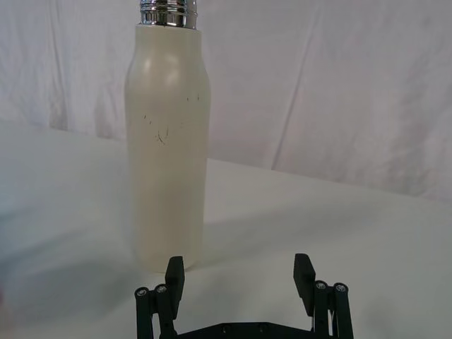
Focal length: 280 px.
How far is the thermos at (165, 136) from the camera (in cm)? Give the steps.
Physical size ≈ 6.3 cm
Endpoints: (126, 136), (207, 136)
Size in pixels = 207 - 126 = 81 px
Distance from the camera = focal length * physical size / size in pixels = 280 * 6.3 / 81 = 21.8 cm
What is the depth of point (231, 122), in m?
0.554
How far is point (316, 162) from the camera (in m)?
0.534
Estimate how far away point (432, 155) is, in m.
0.477
